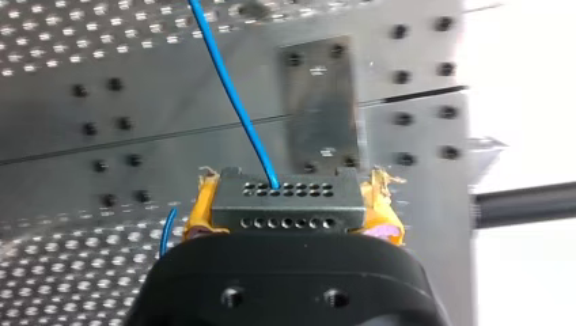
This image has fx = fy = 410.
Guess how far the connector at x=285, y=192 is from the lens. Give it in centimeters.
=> 12.0
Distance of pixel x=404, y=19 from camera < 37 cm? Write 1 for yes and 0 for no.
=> 1
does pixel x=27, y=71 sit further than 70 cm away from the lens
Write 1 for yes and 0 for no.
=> 0
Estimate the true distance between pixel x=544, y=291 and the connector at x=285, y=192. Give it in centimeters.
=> 34.2
